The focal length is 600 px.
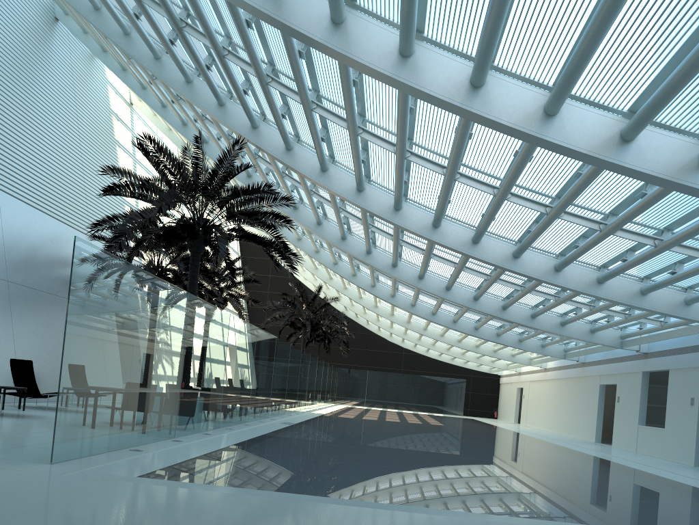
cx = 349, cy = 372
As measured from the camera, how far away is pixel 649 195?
8.40 meters

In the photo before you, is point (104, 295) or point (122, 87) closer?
point (104, 295)

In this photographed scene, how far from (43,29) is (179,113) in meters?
5.41

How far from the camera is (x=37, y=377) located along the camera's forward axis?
55.0 ft

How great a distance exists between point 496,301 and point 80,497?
1611 cm

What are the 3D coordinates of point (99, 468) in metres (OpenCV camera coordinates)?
(-2.93, 1.11, 6.96)

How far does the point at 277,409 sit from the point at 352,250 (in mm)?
5971

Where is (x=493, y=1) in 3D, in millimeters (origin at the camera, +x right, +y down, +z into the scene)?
(1383, -3579, 5729)

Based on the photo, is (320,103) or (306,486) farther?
(320,103)

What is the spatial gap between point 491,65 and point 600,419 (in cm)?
1841

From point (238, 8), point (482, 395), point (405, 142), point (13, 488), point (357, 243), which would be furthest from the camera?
point (482, 395)

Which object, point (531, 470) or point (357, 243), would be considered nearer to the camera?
point (531, 470)

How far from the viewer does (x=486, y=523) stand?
227 inches

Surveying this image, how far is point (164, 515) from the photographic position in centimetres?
491

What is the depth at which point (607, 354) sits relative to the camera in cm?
2242

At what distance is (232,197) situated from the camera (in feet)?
41.8

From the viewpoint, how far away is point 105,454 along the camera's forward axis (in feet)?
26.3

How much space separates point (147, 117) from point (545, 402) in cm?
2354

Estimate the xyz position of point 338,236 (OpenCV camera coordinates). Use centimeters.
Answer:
(-35, -453, 1968)

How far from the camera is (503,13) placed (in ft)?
19.2

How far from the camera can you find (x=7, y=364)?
1554cm

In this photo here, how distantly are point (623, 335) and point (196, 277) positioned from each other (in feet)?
43.1

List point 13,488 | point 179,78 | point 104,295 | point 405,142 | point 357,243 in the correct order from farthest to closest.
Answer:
point 357,243 > point 179,78 > point 405,142 > point 104,295 > point 13,488
